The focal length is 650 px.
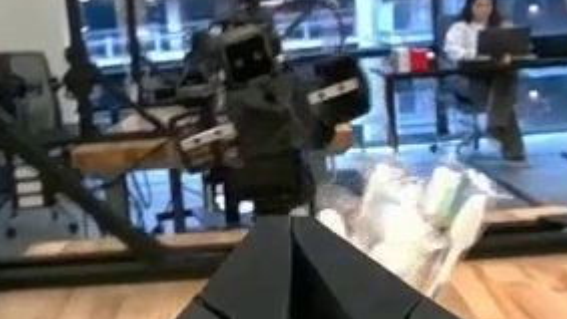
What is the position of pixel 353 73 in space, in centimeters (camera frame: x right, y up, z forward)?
(6.3, 8.0, 60.6)

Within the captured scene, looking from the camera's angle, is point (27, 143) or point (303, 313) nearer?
point (303, 313)

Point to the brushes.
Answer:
[411,215]

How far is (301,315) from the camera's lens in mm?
93

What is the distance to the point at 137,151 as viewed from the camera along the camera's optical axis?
1696 mm

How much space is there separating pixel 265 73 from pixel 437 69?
3473 millimetres

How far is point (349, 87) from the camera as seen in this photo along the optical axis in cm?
60.2

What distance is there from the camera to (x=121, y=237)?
752 mm

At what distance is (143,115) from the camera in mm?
2029

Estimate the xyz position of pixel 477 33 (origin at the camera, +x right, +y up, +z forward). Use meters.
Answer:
(1.123, 0.738, 3.867)

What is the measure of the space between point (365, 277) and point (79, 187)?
27.31 inches

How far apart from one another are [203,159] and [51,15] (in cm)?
343.2

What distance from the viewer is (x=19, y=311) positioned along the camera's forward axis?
2.263ft

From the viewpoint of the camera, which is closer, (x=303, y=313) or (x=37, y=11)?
(x=303, y=313)

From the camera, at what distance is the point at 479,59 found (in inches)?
150.12

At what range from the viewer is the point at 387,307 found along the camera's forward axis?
7.5 centimetres

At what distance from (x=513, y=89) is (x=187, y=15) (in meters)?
2.085

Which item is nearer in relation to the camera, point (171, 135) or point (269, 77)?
point (269, 77)
